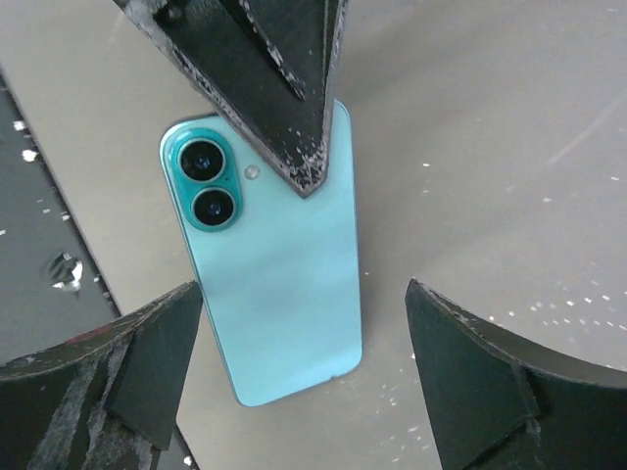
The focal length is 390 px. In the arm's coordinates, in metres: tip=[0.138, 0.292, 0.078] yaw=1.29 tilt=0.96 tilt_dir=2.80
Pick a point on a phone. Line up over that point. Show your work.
Phone: at (279, 294)
Spot straight below the gripper: (299, 287)
Offset right in the image ≈ -0.009 m
Offset up in the image ≈ -0.002 m
Image right, in the arm's axes = (cos(yaw), sin(yaw)) = (cos(1.29), sin(1.29)) = (0.277, 0.961)
Image up, in the arm's axes = (-sin(yaw), cos(yaw)) = (-0.961, 0.277)
Move = offset right * image right + offset up * image up = -0.009 * (0.277, 0.961) + (-0.002) * (-0.961, 0.277) = (-0.001, -0.009) m
New position = tip + move = (0.138, 0.292) + (-0.001, -0.009) = (0.137, 0.283) m
Distance to move = sqrt((-0.001)^2 + (-0.009)^2) = 0.009 m
Lined up to begin with (within 0.02 m)? 0.009 < 0.02, so yes
